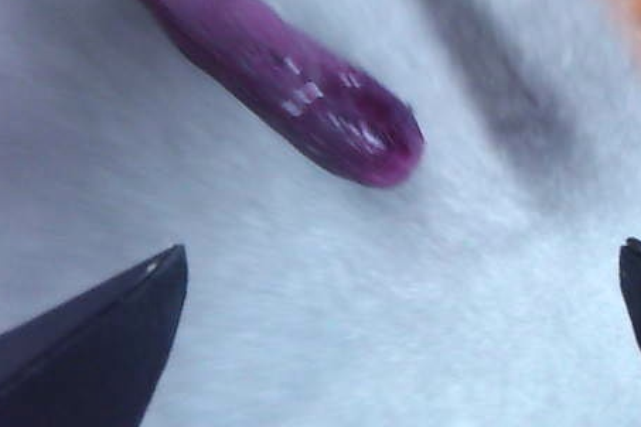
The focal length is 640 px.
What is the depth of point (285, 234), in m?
0.268
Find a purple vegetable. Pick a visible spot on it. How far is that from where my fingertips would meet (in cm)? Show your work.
Where the fingertips would meet: pixel (405, 263), depth ~ 13.3 cm
Purple vegetable: pixel (324, 103), depth ~ 24.7 cm
Ahead = object depth - fingertip depth = 24.7 - 13.3 = 11.4 cm
Right of the fingertips ~ -3.1 cm
Down from the fingertips ~ -3.9 cm
Total distance = sqrt(ahead**2 + right**2 + down**2) = sqrt(11.4**2 + (-3.1)**2 + (-3.9)**2) = 12.4 cm
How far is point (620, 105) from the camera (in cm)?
34.3
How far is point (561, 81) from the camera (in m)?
0.335
